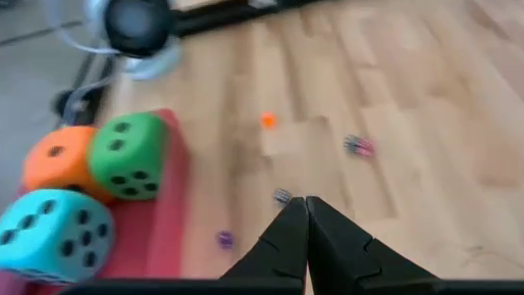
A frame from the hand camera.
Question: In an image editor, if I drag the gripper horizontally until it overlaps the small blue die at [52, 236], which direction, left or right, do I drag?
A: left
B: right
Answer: A

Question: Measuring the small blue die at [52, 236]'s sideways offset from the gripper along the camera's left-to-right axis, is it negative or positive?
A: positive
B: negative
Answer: B

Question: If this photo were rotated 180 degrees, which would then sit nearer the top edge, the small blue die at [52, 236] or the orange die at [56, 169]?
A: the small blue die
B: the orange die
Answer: A

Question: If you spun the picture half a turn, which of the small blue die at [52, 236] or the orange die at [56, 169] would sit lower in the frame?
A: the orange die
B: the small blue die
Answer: A

